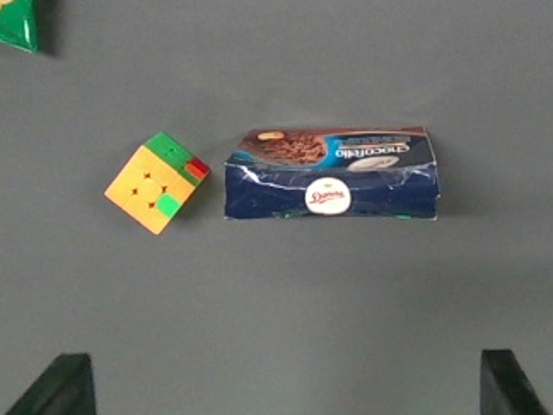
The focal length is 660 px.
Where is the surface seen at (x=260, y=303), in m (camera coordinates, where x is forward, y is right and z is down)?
(0.601, -0.013, 0.083)

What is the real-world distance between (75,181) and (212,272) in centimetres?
13.9

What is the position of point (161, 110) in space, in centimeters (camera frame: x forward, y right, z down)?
(55.1, -9.5, -8.1)

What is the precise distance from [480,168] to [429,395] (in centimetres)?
21.7

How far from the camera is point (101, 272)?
60.1 cm

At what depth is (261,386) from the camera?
24.75 inches

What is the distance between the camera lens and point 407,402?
619 millimetres

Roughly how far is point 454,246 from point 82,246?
0.322 m

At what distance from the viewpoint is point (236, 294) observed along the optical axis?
600 millimetres

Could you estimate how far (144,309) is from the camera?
0.611m

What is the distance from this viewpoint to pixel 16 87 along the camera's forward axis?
0.553m

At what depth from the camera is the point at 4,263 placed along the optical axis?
1.987ft

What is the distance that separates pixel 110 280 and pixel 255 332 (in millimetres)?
136

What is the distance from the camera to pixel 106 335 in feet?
2.039

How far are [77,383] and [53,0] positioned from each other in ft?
1.465

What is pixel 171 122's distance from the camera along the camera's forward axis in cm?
55.4

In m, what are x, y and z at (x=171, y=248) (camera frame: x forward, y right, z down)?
(0.589, -0.090, 0.034)

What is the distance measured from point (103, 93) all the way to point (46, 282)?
0.179m
